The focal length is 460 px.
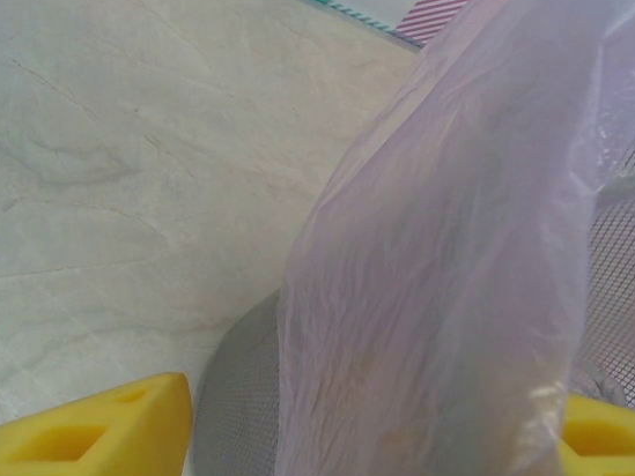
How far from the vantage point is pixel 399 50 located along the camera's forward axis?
0.51 meters

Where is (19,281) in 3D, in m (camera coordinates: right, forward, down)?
(-0.186, 0.283, 0.027)

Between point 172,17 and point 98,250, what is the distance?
0.22 meters

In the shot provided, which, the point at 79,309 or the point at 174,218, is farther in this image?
the point at 174,218

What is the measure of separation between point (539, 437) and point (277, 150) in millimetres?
353

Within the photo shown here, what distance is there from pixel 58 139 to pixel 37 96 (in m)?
0.04

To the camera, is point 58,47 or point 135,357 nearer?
point 135,357

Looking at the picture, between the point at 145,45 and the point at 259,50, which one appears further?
the point at 259,50

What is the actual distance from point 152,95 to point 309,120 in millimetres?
139

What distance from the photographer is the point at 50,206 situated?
11.94 inches

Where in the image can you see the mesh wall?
[241, 409]

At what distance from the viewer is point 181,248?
33.4cm

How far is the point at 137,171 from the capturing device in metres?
0.34

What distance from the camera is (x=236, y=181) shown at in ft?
1.21

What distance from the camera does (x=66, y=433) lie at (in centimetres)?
7.1

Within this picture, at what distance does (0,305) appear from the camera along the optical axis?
0.903ft

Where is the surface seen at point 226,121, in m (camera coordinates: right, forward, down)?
(-0.077, 0.381, -0.098)

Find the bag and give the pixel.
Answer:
[443, 294]

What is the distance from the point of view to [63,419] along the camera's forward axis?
0.234 ft
